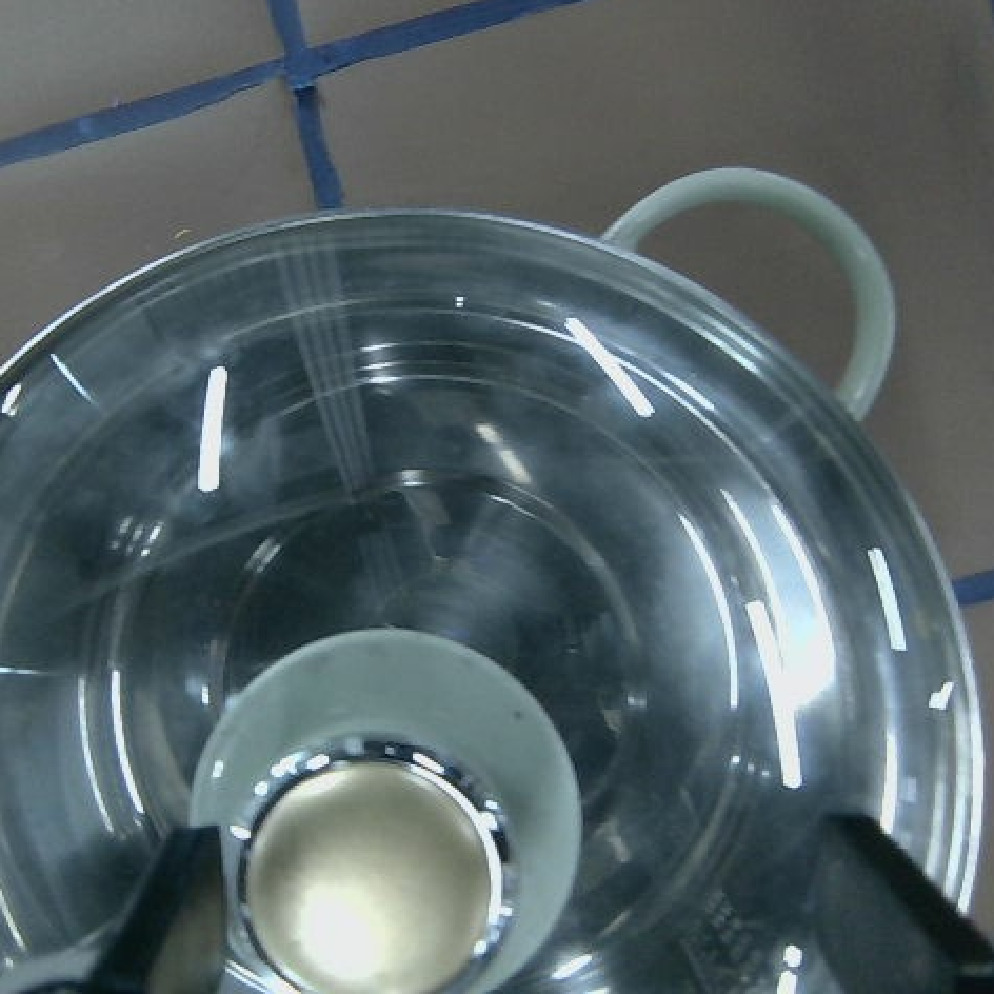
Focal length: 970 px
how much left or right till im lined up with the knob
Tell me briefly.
Approximately 2.2 centimetres to the left.
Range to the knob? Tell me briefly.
14.8 centimetres.
